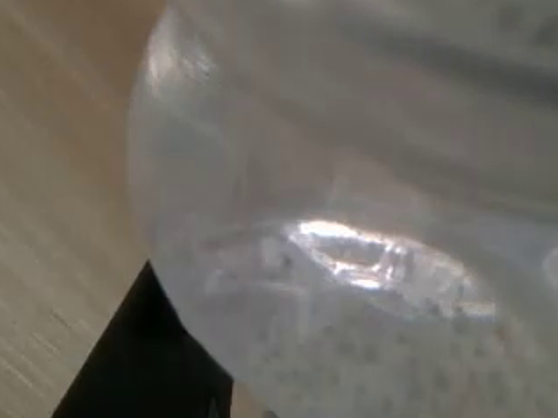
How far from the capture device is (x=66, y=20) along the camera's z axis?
1.598 ft

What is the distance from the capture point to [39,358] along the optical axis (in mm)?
398

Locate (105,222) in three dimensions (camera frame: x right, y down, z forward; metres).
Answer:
(-0.129, 0.009, 0.451)

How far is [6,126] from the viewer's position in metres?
0.432

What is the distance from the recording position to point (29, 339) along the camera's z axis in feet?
1.305

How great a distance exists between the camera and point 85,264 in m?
0.433

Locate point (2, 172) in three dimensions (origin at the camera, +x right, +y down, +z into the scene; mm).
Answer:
(-190, -26, 420)

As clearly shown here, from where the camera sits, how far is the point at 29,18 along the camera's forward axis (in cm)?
46.9

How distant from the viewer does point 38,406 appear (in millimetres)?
389

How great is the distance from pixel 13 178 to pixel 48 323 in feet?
0.343

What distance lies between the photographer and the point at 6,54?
0.449 m

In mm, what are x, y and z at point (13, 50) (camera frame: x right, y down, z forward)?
(-199, -120, 452)

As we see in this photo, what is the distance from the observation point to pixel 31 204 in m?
0.424

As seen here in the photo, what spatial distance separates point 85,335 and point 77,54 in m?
0.225
